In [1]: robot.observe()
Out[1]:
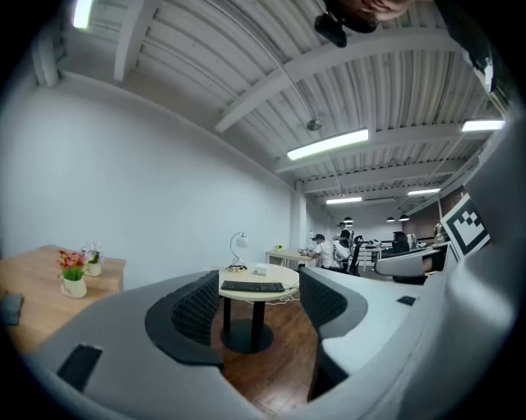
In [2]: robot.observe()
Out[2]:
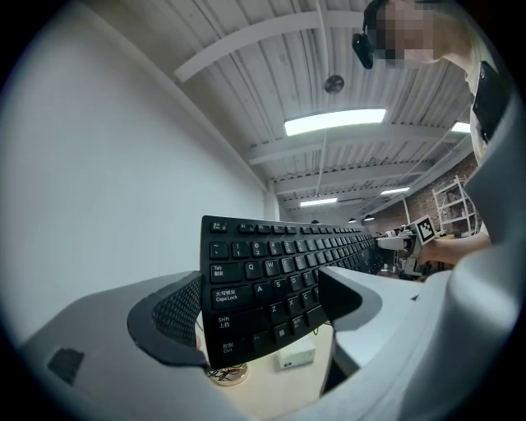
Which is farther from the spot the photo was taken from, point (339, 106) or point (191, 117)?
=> Point (339, 106).
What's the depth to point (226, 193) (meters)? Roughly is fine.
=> 1.7 meters.
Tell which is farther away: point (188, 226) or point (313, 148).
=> Point (313, 148).
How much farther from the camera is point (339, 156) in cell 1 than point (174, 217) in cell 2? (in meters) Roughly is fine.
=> 1.2 meters.
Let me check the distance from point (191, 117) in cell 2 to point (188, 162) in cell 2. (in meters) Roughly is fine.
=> 0.5 meters.
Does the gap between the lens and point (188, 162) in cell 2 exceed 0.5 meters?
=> Yes.
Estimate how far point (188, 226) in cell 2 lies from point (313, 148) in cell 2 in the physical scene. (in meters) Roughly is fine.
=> 2.1 meters.
